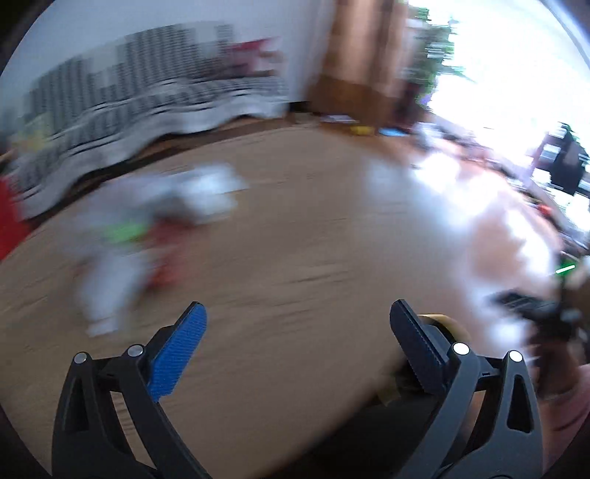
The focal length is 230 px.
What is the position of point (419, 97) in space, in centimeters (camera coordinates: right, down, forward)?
(132.6, -152.4, 180.7)

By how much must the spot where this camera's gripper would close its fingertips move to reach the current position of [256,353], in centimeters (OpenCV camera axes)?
(-3.8, 7.9, 7.3)

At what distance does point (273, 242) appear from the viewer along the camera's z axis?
0.30m

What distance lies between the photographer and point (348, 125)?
193.9 centimetres

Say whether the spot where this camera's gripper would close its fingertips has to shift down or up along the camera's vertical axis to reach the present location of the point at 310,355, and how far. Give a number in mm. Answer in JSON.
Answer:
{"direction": "down", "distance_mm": 82}

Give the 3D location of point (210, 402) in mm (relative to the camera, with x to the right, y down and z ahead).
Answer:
(-80, 154, 162)

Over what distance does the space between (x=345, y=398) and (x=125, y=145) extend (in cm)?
102.7

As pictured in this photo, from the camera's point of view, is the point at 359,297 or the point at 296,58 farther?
the point at 296,58

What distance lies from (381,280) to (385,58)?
6.607ft

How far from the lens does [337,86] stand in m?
1.79

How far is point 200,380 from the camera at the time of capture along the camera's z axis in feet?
0.58

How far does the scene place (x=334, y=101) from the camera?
1910 millimetres

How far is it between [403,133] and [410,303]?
2.40 metres

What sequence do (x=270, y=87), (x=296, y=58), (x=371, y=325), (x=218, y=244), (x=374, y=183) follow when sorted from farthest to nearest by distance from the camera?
1. (x=296, y=58)
2. (x=270, y=87)
3. (x=374, y=183)
4. (x=218, y=244)
5. (x=371, y=325)

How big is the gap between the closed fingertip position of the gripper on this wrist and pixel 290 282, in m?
0.14

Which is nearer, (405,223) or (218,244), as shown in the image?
(218,244)

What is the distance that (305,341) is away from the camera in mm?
218

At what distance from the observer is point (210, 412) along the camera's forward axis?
0.15 meters

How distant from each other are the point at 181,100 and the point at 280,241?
0.88m

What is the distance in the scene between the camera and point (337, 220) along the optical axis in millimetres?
347

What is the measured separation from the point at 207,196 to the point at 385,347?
288 mm

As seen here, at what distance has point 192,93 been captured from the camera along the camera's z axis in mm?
775

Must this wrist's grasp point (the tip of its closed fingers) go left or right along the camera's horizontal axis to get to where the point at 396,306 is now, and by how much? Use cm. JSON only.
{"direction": "right", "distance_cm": 4.9}

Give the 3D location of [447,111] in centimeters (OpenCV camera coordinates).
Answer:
(197.1, -167.0, 209.6)

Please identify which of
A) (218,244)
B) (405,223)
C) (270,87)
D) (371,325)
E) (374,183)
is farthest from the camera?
(270,87)

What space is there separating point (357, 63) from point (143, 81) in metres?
1.75

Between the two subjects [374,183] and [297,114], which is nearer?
[374,183]
